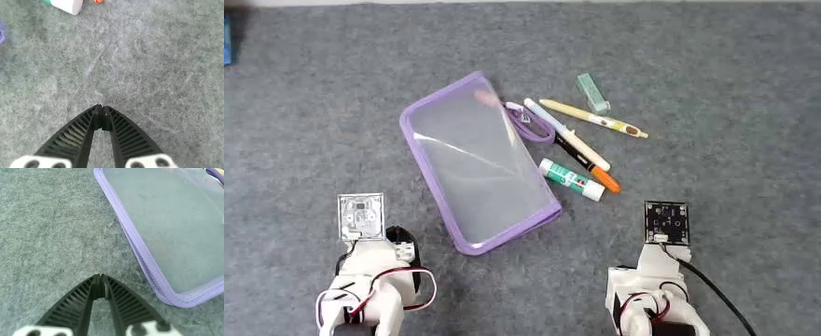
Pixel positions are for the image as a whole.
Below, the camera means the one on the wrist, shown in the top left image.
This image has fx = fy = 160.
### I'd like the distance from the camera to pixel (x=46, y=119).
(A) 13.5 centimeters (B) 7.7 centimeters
A

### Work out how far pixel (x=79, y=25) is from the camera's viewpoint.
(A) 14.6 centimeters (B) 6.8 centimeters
A

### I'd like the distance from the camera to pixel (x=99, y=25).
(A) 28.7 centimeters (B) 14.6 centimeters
B

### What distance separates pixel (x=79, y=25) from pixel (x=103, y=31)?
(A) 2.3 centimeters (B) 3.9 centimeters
A

